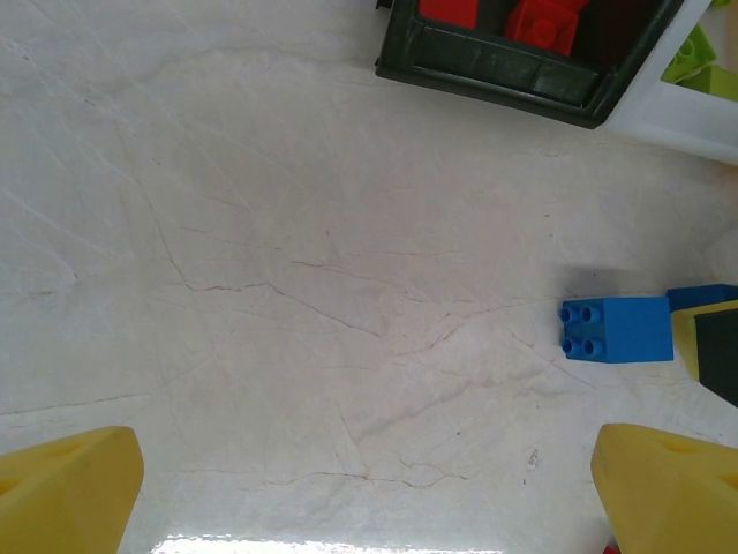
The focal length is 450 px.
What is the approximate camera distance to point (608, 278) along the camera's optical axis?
0.836 ft

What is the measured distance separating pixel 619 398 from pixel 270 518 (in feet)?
0.64

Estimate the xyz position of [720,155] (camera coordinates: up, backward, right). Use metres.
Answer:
(0.067, -0.244, 0.195)

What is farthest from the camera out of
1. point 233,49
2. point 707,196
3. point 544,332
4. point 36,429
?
point 707,196

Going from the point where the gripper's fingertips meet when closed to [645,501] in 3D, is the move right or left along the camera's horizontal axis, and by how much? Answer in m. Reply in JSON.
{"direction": "right", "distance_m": 0.048}

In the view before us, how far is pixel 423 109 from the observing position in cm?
24.1

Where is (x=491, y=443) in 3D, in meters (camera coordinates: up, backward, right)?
(-0.084, -0.229, 0.066)

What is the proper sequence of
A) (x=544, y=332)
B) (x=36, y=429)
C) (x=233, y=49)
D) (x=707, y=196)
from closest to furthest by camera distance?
(x=36, y=429) < (x=233, y=49) < (x=544, y=332) < (x=707, y=196)

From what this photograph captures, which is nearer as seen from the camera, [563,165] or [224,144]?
[224,144]

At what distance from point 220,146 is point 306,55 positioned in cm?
6.5

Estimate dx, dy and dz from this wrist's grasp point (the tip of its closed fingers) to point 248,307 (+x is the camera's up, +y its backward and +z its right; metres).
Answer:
(0.022, -0.118, -0.054)

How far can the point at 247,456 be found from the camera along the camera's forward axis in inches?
8.03

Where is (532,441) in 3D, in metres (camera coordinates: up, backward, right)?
(-0.085, -0.234, 0.088)

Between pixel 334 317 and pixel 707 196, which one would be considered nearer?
pixel 334 317

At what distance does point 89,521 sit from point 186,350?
0.427 ft

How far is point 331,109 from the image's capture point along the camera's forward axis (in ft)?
0.76

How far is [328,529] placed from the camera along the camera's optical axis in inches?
8.19

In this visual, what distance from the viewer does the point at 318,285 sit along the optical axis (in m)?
0.22

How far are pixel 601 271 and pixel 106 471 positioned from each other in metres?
0.25

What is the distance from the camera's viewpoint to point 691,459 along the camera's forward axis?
0.07 metres

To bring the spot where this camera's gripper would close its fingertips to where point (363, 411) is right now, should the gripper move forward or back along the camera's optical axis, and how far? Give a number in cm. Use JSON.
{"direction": "forward", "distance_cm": 12.5}

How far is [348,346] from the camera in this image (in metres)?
0.22

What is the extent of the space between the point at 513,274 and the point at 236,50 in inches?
7.16

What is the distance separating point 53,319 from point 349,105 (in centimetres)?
17.0

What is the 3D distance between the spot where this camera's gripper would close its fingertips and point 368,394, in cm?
12.8

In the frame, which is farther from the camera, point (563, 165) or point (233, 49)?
point (563, 165)

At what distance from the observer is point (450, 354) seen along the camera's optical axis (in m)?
0.23
